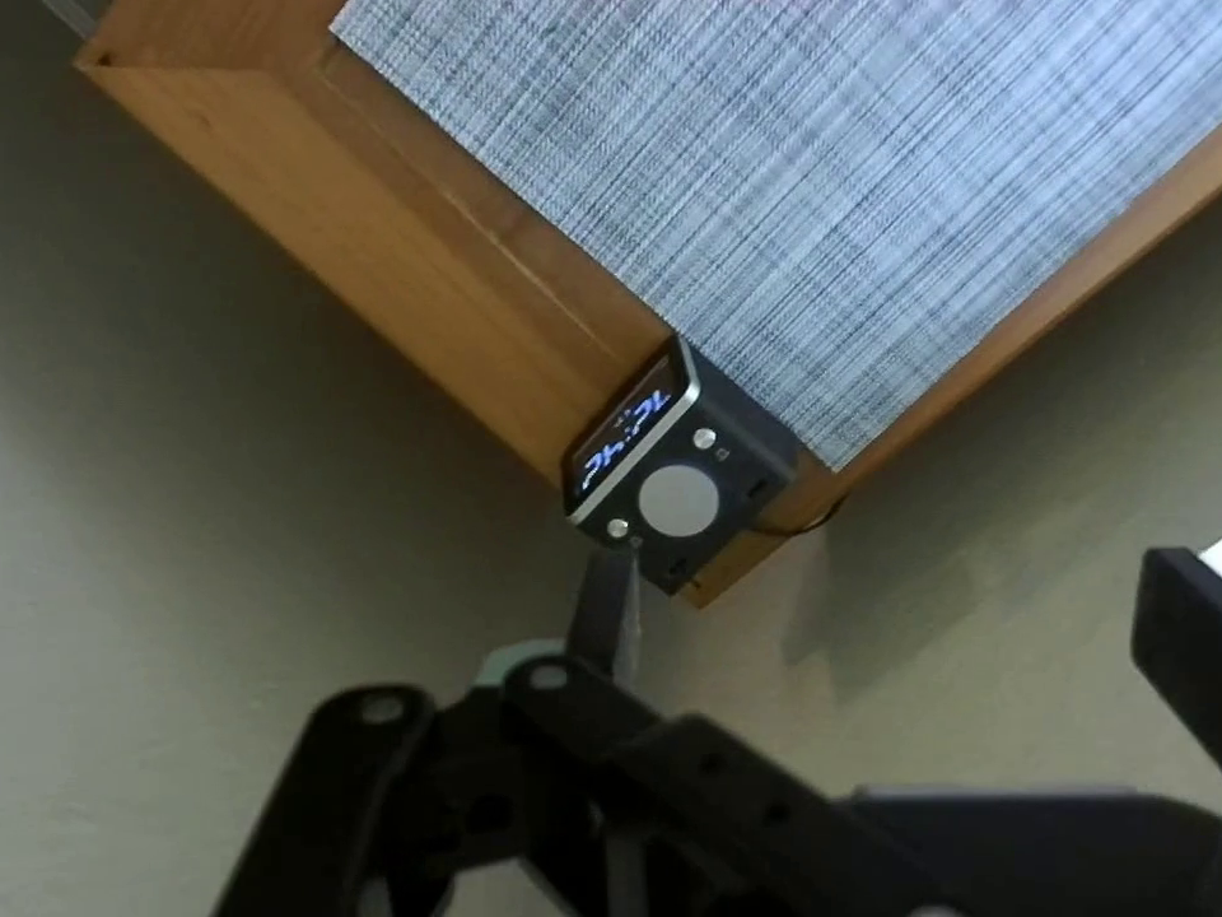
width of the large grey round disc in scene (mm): 40
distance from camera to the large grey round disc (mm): 454
